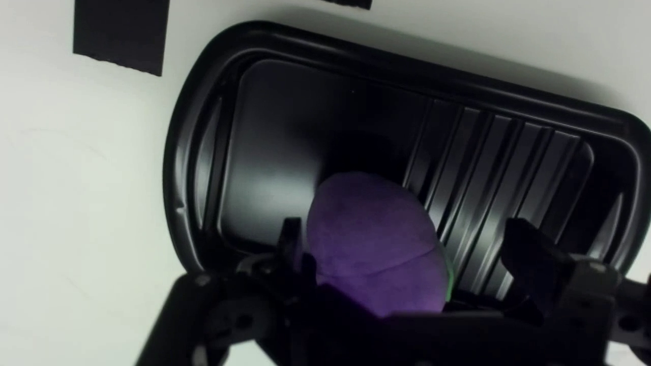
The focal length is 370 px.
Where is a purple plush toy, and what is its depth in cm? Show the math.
Pixel: (376, 249)
Edges: (310, 249), (437, 238)
Apparent size = √((437 − 310)² + (249 − 238)²) = 127 px
Actual size ≈ 6.3 cm
Depth = focal length × actual size ÷ apparent size = 370 × 6.3 ÷ 127 = 18.4 cm
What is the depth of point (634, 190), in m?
0.190
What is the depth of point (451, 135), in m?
0.211
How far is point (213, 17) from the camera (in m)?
0.203
